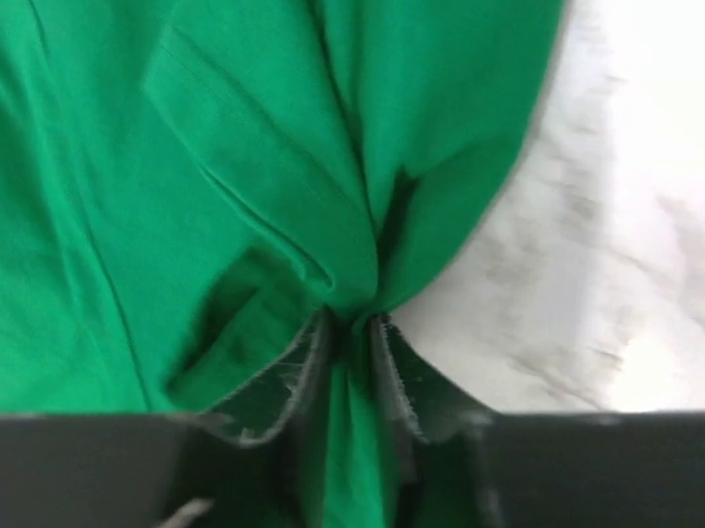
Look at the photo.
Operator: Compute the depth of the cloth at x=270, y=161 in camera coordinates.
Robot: Close to 5.4in.
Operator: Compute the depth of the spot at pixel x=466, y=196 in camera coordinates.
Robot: Close to 5.2in.
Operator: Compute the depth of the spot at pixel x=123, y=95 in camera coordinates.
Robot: Close to 6.0in.
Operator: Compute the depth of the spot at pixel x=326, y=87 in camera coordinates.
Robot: Close to 5.1in.
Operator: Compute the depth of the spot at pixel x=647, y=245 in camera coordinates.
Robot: Close to 4.8in.
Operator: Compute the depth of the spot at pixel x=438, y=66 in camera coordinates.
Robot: Close to 4.9in.
